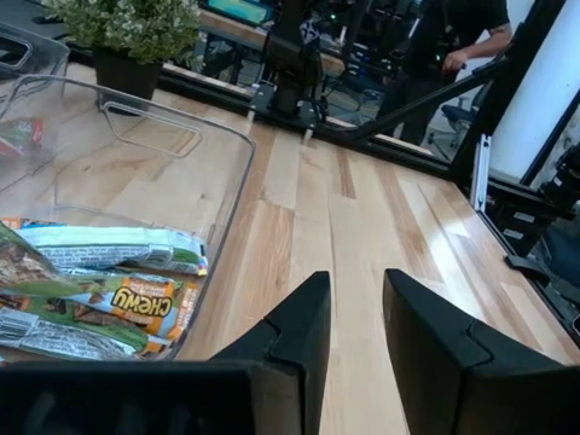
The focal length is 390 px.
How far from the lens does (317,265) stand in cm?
39.8

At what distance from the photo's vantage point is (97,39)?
481 millimetres

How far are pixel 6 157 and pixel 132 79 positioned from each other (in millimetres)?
199

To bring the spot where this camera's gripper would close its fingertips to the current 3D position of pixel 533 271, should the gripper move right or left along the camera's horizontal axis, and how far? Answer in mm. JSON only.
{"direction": "right", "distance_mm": 312}

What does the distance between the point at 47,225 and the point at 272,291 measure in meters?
0.17

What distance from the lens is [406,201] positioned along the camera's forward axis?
616 mm

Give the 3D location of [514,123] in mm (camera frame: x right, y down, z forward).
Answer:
(1924, -805, 3189)

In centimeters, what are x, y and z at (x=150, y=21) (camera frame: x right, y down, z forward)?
(-16.7, -23.7, 48.8)

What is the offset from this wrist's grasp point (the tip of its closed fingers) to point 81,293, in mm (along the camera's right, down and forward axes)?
(-139, 23, 126)

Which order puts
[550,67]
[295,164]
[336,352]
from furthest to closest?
[550,67], [295,164], [336,352]

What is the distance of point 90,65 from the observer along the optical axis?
727 mm

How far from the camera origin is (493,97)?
71.0 centimetres

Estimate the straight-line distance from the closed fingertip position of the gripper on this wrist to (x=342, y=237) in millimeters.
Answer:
354

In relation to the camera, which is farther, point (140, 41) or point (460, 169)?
point (460, 169)

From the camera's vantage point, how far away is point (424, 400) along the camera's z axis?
2.84 inches

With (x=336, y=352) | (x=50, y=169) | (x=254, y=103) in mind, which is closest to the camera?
(x=336, y=352)

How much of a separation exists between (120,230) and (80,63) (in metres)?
0.58

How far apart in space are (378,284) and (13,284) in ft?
0.98

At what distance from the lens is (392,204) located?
588 millimetres

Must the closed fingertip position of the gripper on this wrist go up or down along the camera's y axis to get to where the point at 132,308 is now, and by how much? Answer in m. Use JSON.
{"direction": "down", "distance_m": 0.034}

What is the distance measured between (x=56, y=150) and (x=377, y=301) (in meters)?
0.38

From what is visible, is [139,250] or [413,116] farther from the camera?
[413,116]

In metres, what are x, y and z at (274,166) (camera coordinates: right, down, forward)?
(-0.021, -0.076, 0.585)

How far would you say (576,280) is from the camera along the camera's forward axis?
163.0 cm

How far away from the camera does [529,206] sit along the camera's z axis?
77.9 cm

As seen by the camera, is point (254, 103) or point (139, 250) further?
point (254, 103)

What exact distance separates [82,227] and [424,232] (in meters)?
0.42
